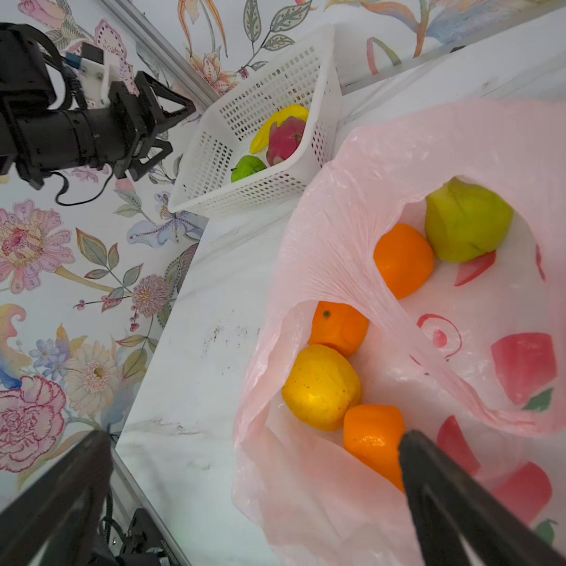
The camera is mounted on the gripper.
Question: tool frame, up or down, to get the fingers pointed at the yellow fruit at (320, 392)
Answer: down

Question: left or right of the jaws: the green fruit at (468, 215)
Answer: right

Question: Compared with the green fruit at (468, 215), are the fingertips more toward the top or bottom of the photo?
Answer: bottom

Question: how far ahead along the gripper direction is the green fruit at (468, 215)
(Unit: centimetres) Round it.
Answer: 21 centimetres

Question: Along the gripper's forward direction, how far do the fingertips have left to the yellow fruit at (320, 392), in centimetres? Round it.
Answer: 16 centimetres

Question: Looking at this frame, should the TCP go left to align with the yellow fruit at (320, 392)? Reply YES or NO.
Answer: NO

